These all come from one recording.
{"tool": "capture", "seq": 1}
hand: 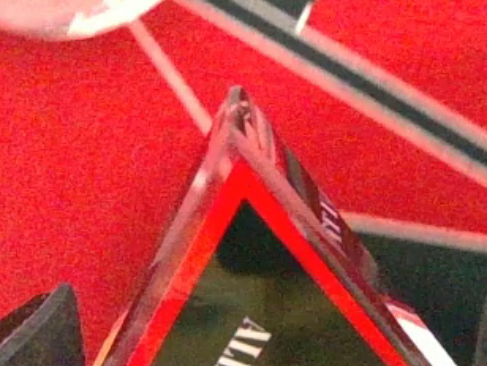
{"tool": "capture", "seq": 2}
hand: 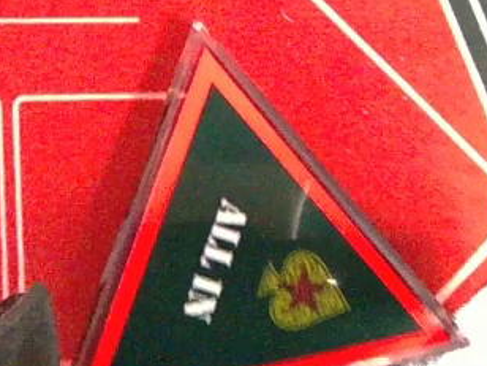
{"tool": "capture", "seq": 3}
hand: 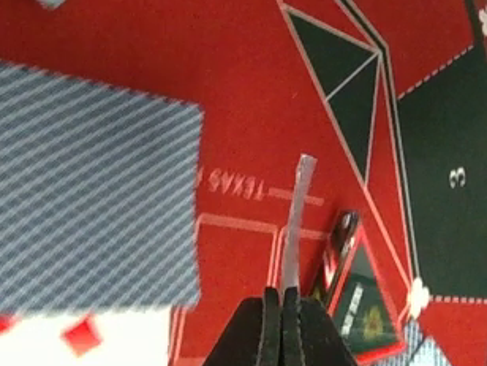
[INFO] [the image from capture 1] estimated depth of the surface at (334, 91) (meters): 0.102
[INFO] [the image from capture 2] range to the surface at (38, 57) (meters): 0.102
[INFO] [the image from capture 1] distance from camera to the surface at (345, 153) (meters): 0.102
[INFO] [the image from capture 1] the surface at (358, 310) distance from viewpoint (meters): 0.083
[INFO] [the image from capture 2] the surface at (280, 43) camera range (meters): 0.103
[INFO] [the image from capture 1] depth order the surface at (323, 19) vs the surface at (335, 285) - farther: surface at (323, 19)
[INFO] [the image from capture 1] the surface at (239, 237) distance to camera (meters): 0.076
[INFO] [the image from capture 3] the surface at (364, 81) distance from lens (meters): 0.254
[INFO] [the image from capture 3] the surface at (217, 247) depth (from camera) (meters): 0.206
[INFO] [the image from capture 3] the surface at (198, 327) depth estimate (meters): 0.202
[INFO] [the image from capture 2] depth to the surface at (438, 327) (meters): 0.102
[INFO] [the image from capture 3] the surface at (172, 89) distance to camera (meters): 0.192
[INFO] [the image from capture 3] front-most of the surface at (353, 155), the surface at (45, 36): surface at (45, 36)
